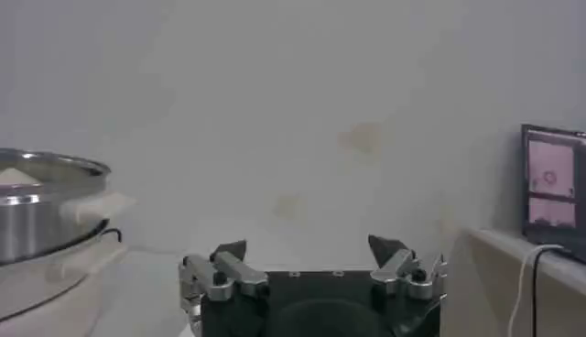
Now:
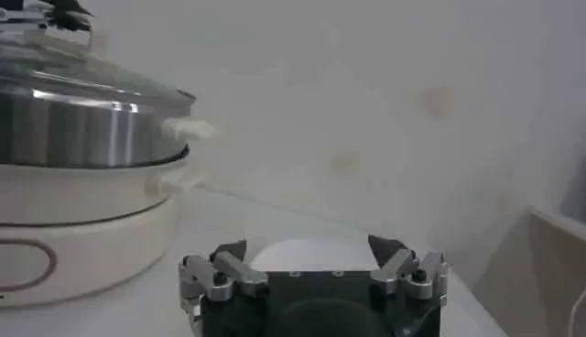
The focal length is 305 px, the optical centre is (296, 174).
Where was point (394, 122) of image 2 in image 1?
[326, 164]
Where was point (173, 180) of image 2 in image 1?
[80, 264]
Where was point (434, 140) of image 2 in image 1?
[366, 177]
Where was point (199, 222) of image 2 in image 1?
[136, 290]
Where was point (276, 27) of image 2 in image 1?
[203, 87]
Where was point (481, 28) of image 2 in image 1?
[390, 73]
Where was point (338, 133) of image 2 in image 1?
[274, 180]
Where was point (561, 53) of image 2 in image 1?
[462, 89]
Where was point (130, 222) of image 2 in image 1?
[32, 316]
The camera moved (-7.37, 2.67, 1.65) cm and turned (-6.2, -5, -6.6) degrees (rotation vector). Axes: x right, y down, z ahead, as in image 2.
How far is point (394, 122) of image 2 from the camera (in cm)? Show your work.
Match in image 1: (326, 164)
Lens distortion: small
Without the rotation = (326, 164) rotated by (6.2, 5, 6.6) degrees = (356, 136)
Disparity in x = 356 − 394 = -38 px
Pixels from centre = 356 − 296 = 60 px
Depth = (focal length × move right − pixels from centre × move ahead) ÷ disparity = (305 × (-7.37) − 60 × 1.65) ÷ (-38) = (-2247.85 − 99) ÷ (-38) = -2346.85 ÷ (-38) = 61.8 cm
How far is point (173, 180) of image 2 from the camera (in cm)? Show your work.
Match in image 1: (80, 264)
Lens distortion: small
Without the rotation = (80, 264) rotated by (6.2, 5, 6.6) degrees = (115, 203)
Disparity in x = 115 − 173 = -58 px
Pixels from centre = 115 − 296 = -181 px
Depth = (focal length × move right − pixels from centre × move ahead) ÷ disparity = (305 × (-7.37) − (-181) × 1.65) ÷ (-58) = (-2247.85 − (-298.65)) ÷ (-58) = -1949.2 ÷ (-58) = 33.6 cm
